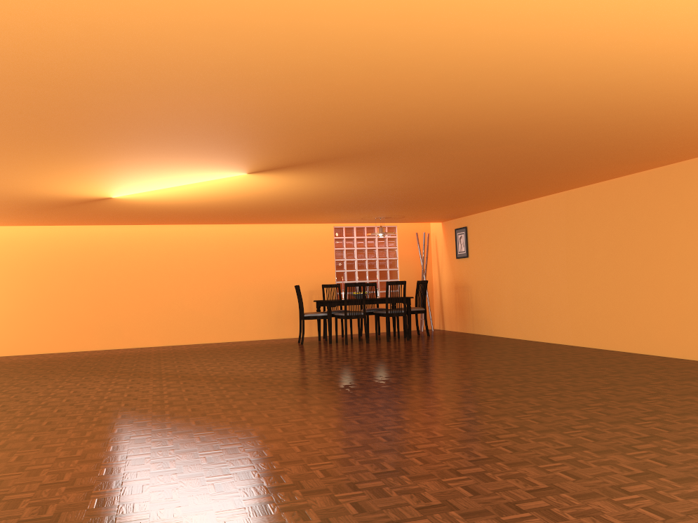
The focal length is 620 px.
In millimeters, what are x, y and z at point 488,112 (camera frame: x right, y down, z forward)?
(804, -859, 3583)

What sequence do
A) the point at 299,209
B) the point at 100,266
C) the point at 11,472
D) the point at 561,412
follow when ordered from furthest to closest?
1. the point at 100,266
2. the point at 299,209
3. the point at 561,412
4. the point at 11,472

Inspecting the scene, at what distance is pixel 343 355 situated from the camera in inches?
267

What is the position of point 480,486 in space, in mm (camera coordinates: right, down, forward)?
(478, 815, 2261)

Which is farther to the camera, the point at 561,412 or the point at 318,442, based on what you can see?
the point at 561,412

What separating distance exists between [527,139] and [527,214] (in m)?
3.45

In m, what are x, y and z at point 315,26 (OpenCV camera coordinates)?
(-0.13, -0.88, 2.31)

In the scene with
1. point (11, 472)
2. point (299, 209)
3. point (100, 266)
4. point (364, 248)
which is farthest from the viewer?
point (364, 248)

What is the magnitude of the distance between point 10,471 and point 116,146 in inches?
83.6

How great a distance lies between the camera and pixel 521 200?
7.54m

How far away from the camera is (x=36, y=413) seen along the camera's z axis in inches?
159

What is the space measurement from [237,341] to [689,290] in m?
6.09

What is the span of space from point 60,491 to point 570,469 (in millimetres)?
1967

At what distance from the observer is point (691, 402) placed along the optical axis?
360cm

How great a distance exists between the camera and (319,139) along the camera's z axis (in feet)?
13.4

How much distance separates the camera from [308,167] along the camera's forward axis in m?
5.00

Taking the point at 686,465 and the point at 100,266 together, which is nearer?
the point at 686,465

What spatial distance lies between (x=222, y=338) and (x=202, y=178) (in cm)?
440

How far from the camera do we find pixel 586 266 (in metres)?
6.63

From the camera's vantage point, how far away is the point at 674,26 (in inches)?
96.6

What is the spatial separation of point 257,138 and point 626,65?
2168 millimetres

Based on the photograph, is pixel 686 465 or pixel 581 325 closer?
pixel 686 465

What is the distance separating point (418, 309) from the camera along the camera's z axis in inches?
348
